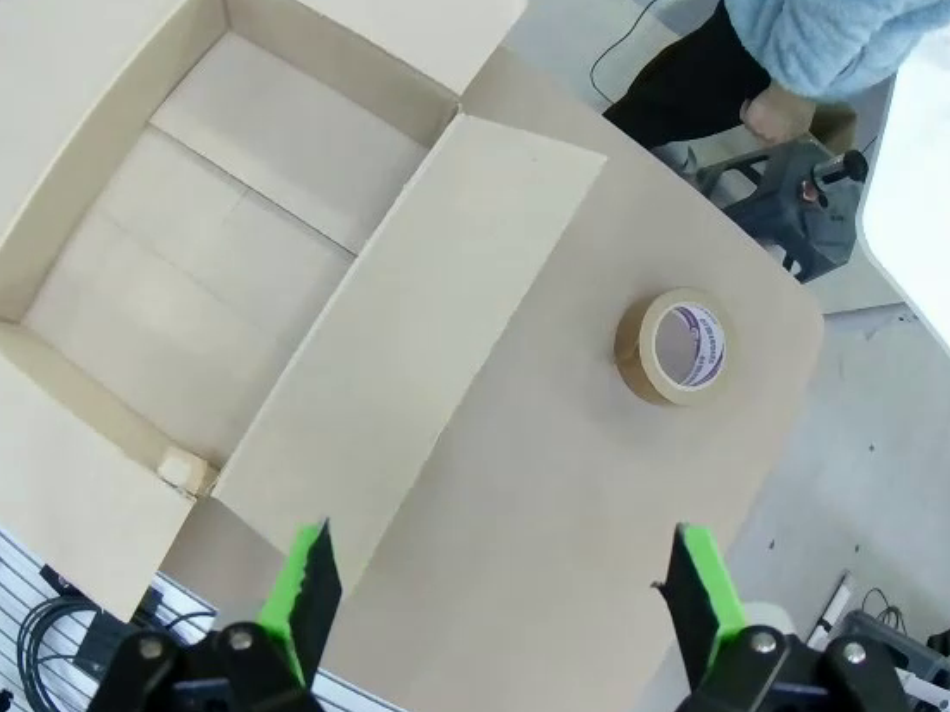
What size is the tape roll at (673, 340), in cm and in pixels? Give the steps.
Actual size ≈ 10.2 cm
Edge pixels: (672, 290), (672, 402)
Size in pixels = 402 - 290 = 112 px
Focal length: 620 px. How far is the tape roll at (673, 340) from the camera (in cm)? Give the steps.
Distance from the camera = focal length · actual size / size in pixels = 620 · 10.2 / 112 = 56.5 cm
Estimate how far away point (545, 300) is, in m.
0.565
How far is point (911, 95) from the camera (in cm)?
74.1
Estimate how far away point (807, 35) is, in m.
0.644
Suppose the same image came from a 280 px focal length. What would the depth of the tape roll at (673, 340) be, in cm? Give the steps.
Distance from the camera = focal length · actual size / size in pixels = 280 · 10.2 / 112 = 25.5 cm
